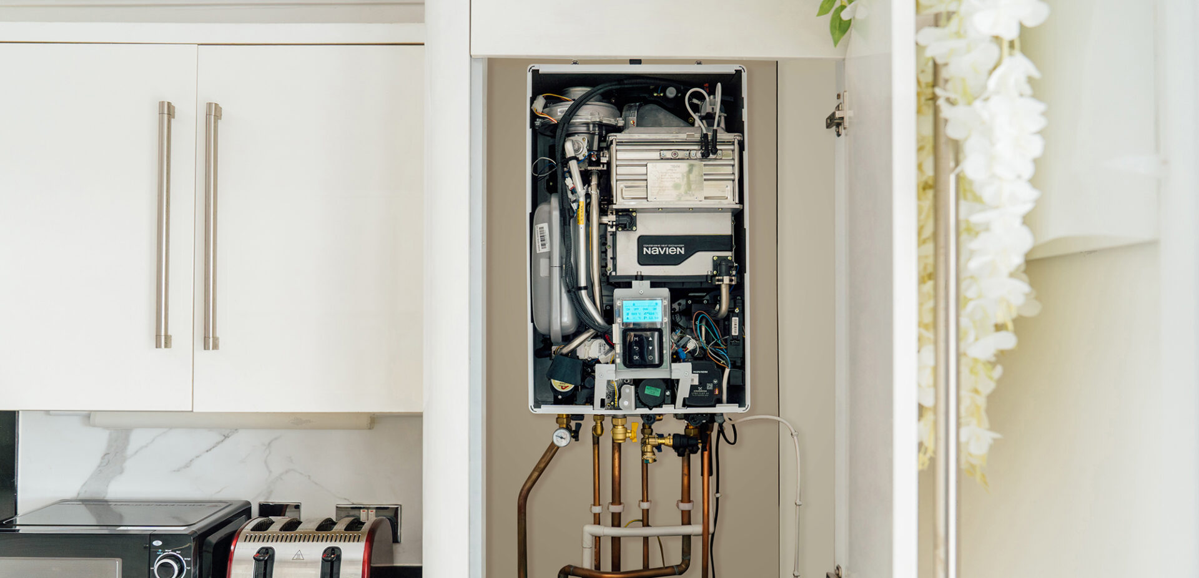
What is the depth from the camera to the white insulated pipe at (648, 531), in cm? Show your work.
Edges: (582, 535), (700, 535)
True span across the line of sight ≈ 28.1 cm
Span in pixels = 700 − 582 = 118 px
Focal length ≈ 660 px
Distance from the camera = focal length × true span ÷ span in pixels = 660 × 28.1 ÷ 118 = 157.2 cm
